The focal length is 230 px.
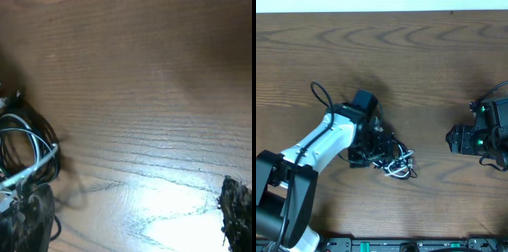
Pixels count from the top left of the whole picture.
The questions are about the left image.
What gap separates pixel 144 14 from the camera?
19.3 cm

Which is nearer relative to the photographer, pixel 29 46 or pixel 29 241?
pixel 29 241

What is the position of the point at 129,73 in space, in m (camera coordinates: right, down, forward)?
(0.004, -0.047, 0.203)

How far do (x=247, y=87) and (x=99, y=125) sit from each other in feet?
0.430

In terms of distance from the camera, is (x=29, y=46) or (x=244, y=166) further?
(x=29, y=46)

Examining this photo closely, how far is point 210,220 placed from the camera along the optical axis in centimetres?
18.9

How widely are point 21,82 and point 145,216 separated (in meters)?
0.192

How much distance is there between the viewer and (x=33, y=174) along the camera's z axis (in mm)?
251

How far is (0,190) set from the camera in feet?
0.894

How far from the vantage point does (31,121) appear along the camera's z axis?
252mm

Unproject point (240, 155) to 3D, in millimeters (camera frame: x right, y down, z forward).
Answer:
(90, 23, 175)

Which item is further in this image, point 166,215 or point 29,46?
point 29,46

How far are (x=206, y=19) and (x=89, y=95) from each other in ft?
0.398

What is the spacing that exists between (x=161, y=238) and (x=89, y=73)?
169mm

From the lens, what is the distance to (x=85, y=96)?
8.78 inches

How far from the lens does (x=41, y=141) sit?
0.784 feet

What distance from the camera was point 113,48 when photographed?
0.207 meters

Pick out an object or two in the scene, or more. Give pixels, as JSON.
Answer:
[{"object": "cables", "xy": [15, 143]}]
